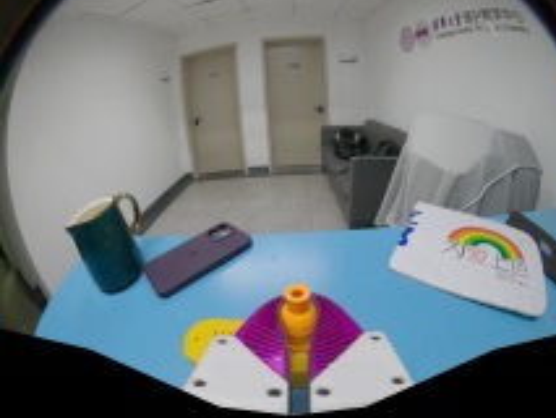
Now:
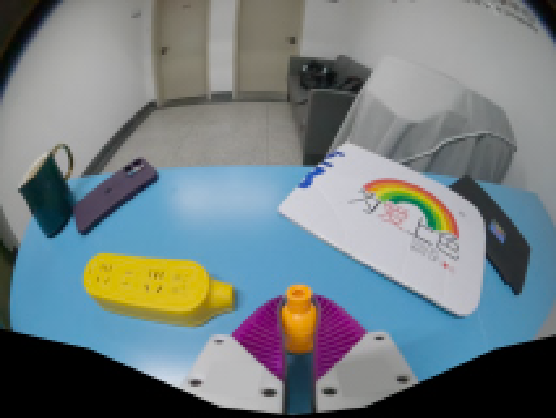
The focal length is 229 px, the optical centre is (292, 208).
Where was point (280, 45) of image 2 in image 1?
[310, 115]
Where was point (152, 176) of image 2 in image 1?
[246, 241]
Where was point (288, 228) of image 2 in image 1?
[402, 282]
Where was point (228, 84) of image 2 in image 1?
[264, 158]
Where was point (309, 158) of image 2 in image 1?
[355, 226]
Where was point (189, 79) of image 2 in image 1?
[225, 153]
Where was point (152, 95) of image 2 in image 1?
[189, 167]
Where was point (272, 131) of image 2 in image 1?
[313, 203]
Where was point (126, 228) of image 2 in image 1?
[226, 295]
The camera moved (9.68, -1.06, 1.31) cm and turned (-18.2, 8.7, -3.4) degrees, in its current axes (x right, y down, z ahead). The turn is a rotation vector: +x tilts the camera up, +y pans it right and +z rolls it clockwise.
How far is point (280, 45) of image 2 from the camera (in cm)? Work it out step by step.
Same point in image 1: (310, 115)
Lens distortion: too large to triangulate
Depth by eye ≈ 264.5 cm
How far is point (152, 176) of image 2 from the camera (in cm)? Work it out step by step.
Same point in image 1: (246, 241)
Lens distortion: too large to triangulate
Depth by eye ≈ 29.7 cm
